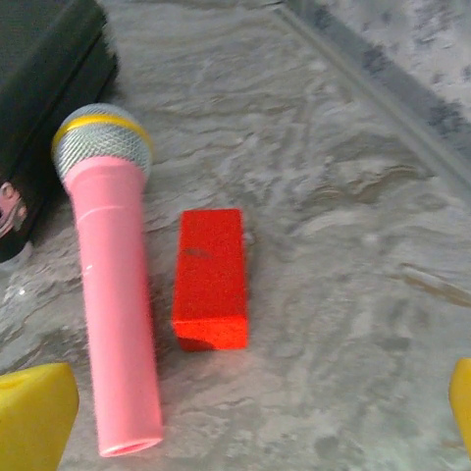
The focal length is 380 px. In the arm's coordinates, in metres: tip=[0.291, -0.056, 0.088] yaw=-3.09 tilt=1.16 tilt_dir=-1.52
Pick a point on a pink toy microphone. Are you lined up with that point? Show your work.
Pink toy microphone: at (100, 147)
Spot straight below the gripper: (264, 450)
Gap right in the image: about -0.081 m
Gap up in the image: about 0.124 m
Image right, in the arm's axes = (cos(yaw), sin(yaw)) = (cos(-3.09), sin(-3.09)) = (-0.999, -0.052)
Image up, in the arm's axes = (-sin(yaw), cos(yaw)) = (0.052, -0.999)
Move = gap right * image right + gap up * image up = -0.081 * (-0.999, -0.052) + 0.124 * (0.052, -0.999) = (0.087, -0.120) m
Target = tip + move = (0.291, -0.056) + (0.087, -0.120) = (0.378, -0.176) m
Length of the move = sqrt(0.087^2 + (-0.120)^2) = 0.148 m
Lined up (within 0.02 m)? 0.148 >= 0.02, so no
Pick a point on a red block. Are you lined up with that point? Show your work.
Red block: at (210, 311)
Spot straight below the gripper: (264, 450)
Gap right in the image: about -0.022 m
Gap up in the image: about 0.043 m
Image right, in the arm's axes = (cos(yaw), sin(yaw)) = (cos(-3.09), sin(-3.09)) = (-0.999, -0.052)
Image up, in the arm's axes = (-sin(yaw), cos(yaw)) = (0.052, -0.999)
Move = gap right * image right + gap up * image up = -0.022 * (-0.999, -0.052) + 0.043 * (0.052, -0.999) = (0.024, -0.042) m
Target = tip + move = (0.291, -0.056) + (0.024, -0.042) = (0.315, -0.098) m
Length of the move = sqrt(0.024^2 + (-0.042)^2) = 0.048 m
Lined up (within 0.02 m)? 0.048 >= 0.02, so no
